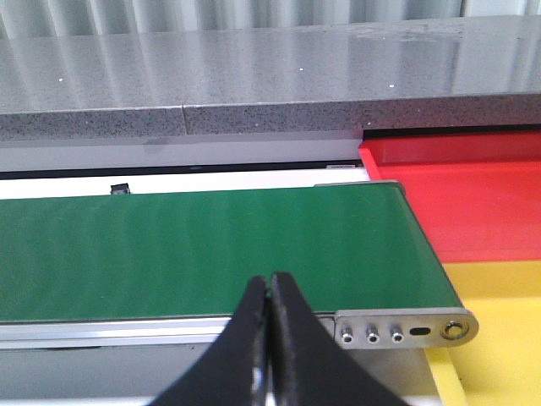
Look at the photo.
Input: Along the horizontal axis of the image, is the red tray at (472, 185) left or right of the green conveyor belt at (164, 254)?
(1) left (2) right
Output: 2
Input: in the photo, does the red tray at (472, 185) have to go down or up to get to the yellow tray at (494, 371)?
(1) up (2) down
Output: 2
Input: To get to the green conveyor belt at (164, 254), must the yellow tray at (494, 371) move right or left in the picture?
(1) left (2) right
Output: 1
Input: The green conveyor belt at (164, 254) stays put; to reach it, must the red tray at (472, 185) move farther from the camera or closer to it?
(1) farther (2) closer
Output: 2
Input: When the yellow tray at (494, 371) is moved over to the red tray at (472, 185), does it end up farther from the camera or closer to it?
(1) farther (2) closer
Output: 1
